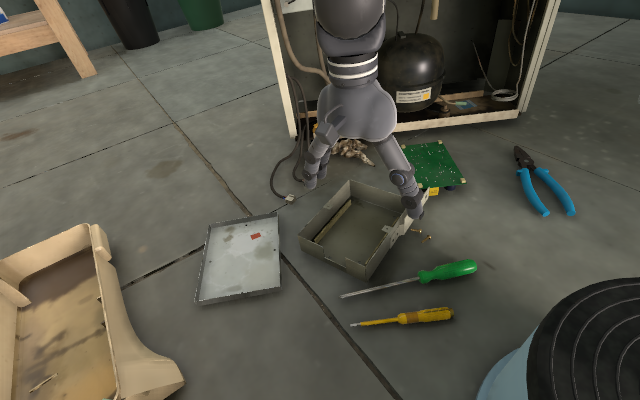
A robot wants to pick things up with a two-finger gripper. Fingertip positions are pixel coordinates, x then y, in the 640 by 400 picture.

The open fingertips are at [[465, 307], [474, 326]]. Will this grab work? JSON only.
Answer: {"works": false, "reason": "misses"}

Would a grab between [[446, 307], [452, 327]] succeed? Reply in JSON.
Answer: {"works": false, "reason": "off_balance"}

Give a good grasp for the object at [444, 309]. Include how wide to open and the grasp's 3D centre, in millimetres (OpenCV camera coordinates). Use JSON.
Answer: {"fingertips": [[398, 310], [405, 333]], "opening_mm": 33, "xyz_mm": [112, 167, 444]}

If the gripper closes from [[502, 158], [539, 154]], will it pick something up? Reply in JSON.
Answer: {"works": false, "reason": "off_balance"}

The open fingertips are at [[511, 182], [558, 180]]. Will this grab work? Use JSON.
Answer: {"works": true}

